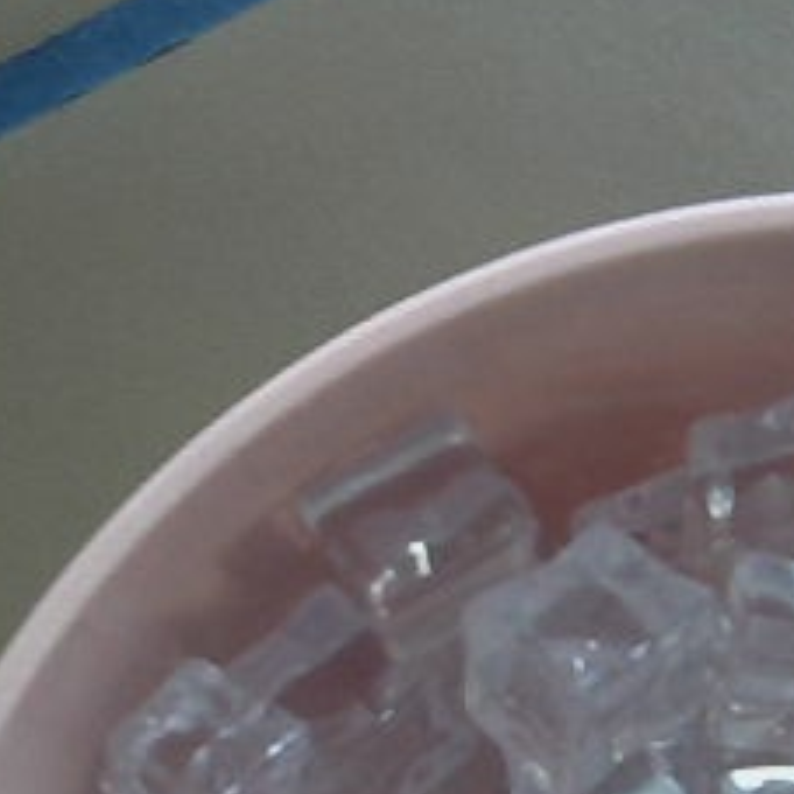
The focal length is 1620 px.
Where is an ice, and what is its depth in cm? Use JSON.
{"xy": [592, 652], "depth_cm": 19.8}
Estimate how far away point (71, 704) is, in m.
0.174
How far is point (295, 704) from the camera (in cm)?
20.4
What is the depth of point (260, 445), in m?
0.160
